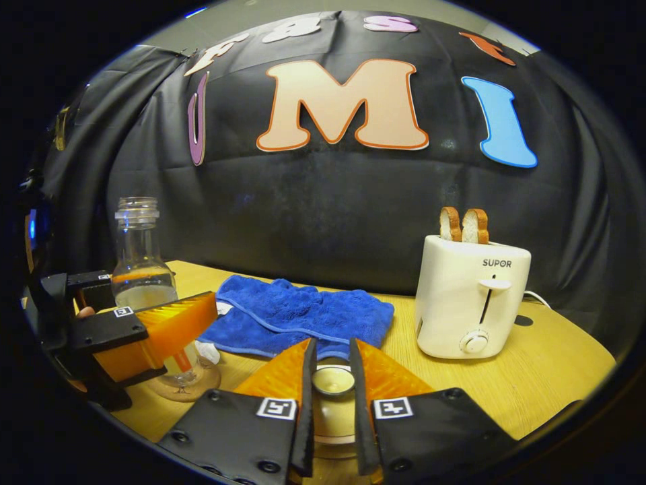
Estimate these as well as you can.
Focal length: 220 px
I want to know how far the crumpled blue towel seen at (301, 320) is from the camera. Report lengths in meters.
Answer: 0.293 m.
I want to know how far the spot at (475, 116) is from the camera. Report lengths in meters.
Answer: 0.316 m.
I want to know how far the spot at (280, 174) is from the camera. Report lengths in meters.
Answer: 0.468 m.
